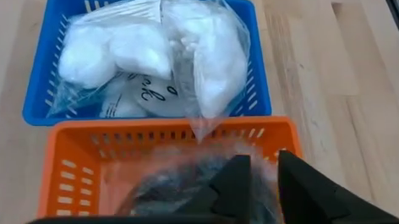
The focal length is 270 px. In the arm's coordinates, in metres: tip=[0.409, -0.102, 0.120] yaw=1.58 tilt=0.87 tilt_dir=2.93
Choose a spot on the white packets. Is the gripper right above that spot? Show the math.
White packets: pixel (151, 50)
Spot straight below the gripper: (212, 209)
Offset right in the picture ~ -0.056 m
Offset up in the picture ~ 0.085 m
Picture right, in the arm's axes = (cos(yaw), sin(yaw)) = (cos(1.58), sin(1.58)) = (-0.009, 1.000)
Picture up, in the arm's axes = (-sin(yaw), cos(yaw)) = (-1.000, -0.009)
Move = offset right * picture right + offset up * picture up = -0.056 * (-0.009, 1.000) + 0.085 * (-1.000, -0.009) = (-0.084, -0.057) m
New position = tip + move = (0.409, -0.102) + (-0.084, -0.057) = (0.325, -0.159) m
Distance to move = sqrt((-0.084)**2 + (-0.057)**2) = 0.102 m
Lined up (within 0.02 m)? 0.102 >= 0.02, so no
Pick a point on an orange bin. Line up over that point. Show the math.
Orange bin: pixel (168, 130)
Spot straight below the gripper: (212, 209)
Offset right in the picture ~ -0.040 m
Offset up in the picture ~ 0.039 m
Picture right, in the arm's axes = (cos(yaw), sin(yaw)) = (cos(1.58), sin(1.58)) = (-0.009, 1.000)
Picture up, in the arm's axes = (-sin(yaw), cos(yaw)) = (-1.000, -0.009)
Move = offset right * picture right + offset up * picture up = -0.040 * (-0.009, 1.000) + 0.039 * (-1.000, -0.009) = (-0.039, -0.040) m
New position = tip + move = (0.409, -0.102) + (-0.039, -0.040) = (0.370, -0.142) m
Distance to move = sqrt((-0.039)**2 + (-0.040)**2) = 0.056 m
Lined up before moving (within 0.02 m)? 0.056 >= 0.02, so no
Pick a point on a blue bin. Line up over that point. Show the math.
Blue bin: pixel (40, 83)
Spot straight below the gripper: (212, 209)
Offset right in the picture ~ -0.121 m
Offset up in the picture ~ 0.061 m
Picture right, in the arm's axes = (cos(yaw), sin(yaw)) = (cos(1.58), sin(1.58)) = (-0.009, 1.000)
Picture up, in the arm's axes = (-sin(yaw), cos(yaw)) = (-1.000, -0.009)
Move = offset right * picture right + offset up * picture up = -0.121 * (-0.009, 1.000) + 0.061 * (-1.000, -0.009) = (-0.060, -0.122) m
New position = tip + move = (0.409, -0.102) + (-0.060, -0.122) = (0.349, -0.224) m
Distance to move = sqrt((-0.060)**2 + (-0.122)**2) = 0.136 m
Lined up before moving (within 0.02 m)? 0.136 >= 0.02, so no
